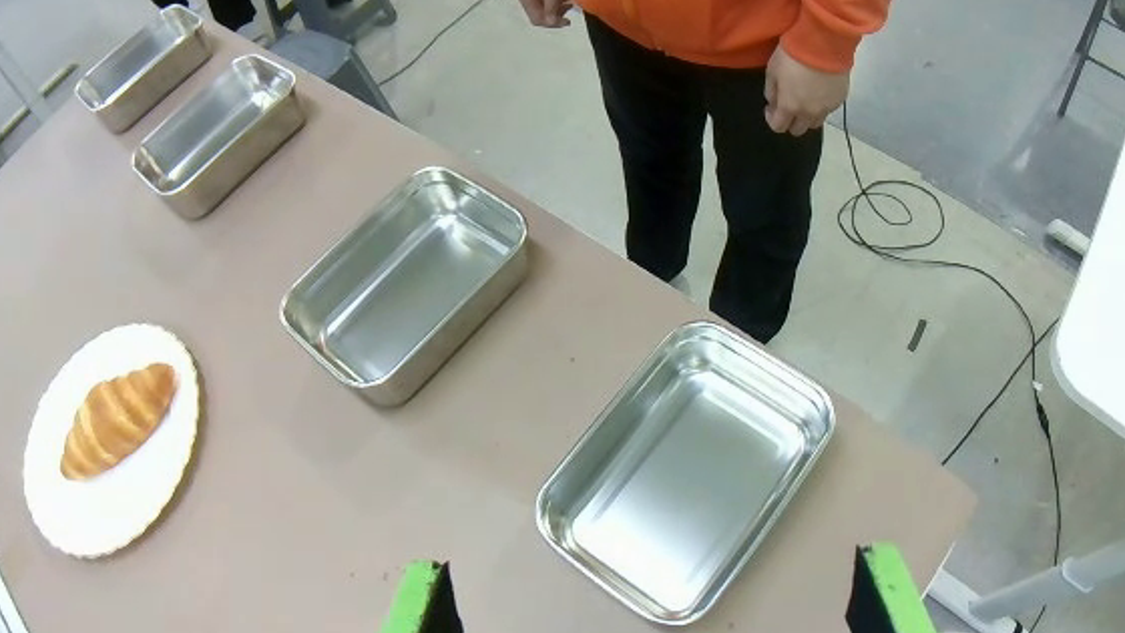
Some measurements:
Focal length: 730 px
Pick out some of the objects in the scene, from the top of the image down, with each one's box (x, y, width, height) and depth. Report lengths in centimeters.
1. silver metal tray: [74, 6, 137, 127], 70.0 cm
2. gray plastic stool: [269, 30, 129, 89], 143.0 cm
3. silver metal tray: [133, 54, 172, 165], 69.2 cm
4. silver metal tray: [281, 169, 245, 237], 57.9 cm
5. silver metal tray: [536, 322, 298, 303], 50.1 cm
6. white plate: [22, 326, 179, 233], 50.1 cm
7. brown croissant: [60, 364, 117, 116], 51.1 cm

